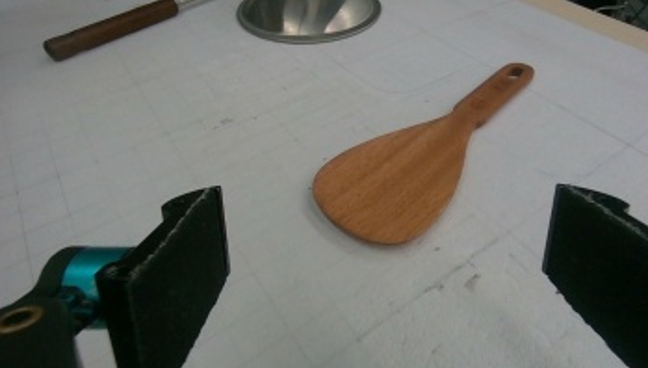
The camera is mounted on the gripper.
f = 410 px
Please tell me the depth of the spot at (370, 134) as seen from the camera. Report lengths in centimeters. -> ~28 centimeters
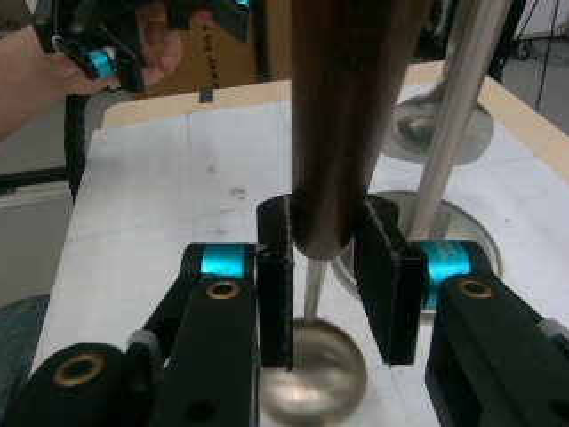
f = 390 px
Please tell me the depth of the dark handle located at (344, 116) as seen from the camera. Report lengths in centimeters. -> ~6 centimeters
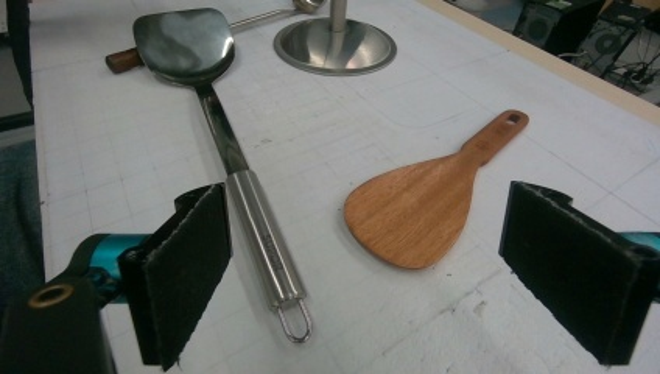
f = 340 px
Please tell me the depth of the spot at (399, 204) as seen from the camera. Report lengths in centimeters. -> ~24 centimeters
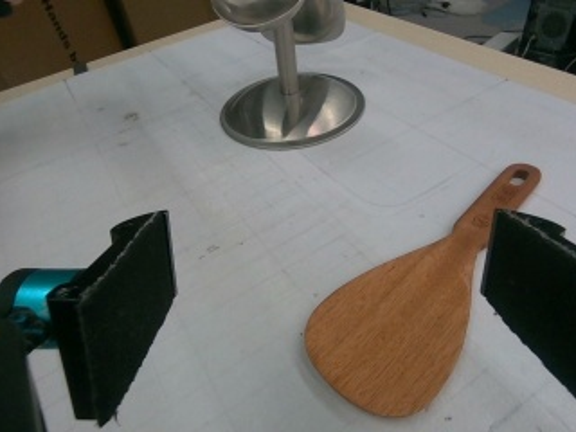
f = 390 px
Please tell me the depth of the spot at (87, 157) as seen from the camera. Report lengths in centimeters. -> ~38 centimeters
